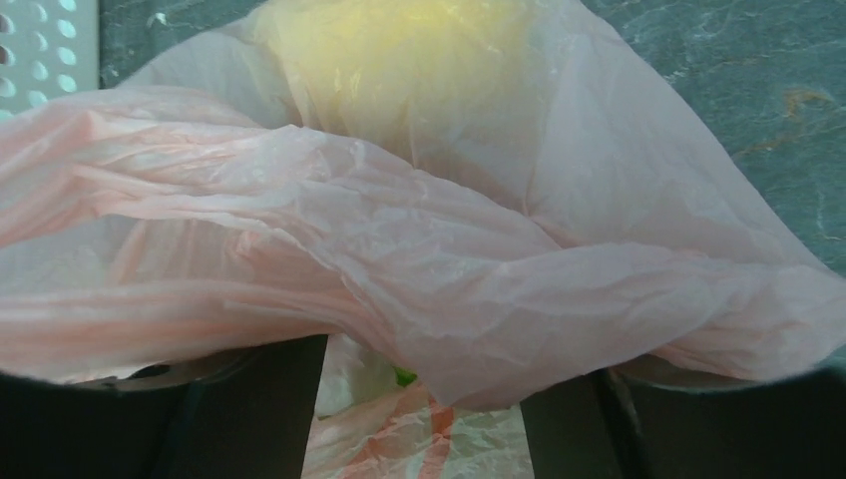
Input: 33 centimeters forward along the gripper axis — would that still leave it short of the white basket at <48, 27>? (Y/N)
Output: N
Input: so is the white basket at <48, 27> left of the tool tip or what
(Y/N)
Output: Y
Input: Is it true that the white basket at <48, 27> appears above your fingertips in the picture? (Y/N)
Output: Y
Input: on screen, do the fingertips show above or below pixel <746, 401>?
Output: above
